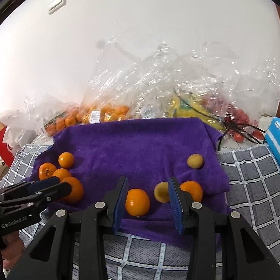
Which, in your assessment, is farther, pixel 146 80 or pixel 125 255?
pixel 146 80

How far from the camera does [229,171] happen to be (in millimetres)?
175

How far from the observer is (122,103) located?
350 mm

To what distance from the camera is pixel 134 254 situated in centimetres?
11.4

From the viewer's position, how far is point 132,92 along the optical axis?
33.3 centimetres

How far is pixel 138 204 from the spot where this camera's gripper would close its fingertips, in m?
0.038

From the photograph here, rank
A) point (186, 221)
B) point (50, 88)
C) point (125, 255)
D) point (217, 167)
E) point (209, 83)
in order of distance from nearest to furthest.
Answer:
point (186, 221) → point (125, 255) → point (217, 167) → point (209, 83) → point (50, 88)

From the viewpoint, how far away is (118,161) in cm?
24.0

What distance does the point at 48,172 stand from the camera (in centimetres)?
20.2

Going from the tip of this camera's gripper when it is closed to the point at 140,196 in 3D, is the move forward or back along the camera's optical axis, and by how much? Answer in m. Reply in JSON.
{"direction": "forward", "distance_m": 0.022}

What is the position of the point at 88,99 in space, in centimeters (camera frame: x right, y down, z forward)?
(-15.6, -12.6, 37.2)

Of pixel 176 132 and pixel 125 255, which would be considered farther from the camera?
pixel 176 132

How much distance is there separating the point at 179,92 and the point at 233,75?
0.130m

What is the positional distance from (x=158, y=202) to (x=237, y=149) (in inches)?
6.95

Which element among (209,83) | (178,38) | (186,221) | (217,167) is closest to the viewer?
(186,221)

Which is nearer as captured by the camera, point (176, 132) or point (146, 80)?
point (176, 132)

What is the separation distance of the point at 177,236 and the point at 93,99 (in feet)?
1.257

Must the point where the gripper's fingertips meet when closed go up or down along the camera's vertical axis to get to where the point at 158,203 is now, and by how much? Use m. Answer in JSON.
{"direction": "down", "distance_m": 0.041}

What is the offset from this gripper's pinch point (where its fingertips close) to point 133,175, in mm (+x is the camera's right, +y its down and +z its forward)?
(-19, 14, 81)

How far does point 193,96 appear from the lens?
0.258 metres

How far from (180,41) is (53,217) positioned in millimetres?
413

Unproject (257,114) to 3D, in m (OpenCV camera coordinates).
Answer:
(0.302, -0.073, 0.240)

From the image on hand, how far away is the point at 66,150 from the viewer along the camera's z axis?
0.286m

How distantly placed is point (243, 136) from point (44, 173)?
1.317 feet

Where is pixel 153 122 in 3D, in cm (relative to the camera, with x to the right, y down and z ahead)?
(2.7, -3.6, 27.1)

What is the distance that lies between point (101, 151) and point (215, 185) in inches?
8.77

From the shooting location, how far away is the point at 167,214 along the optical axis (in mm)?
146
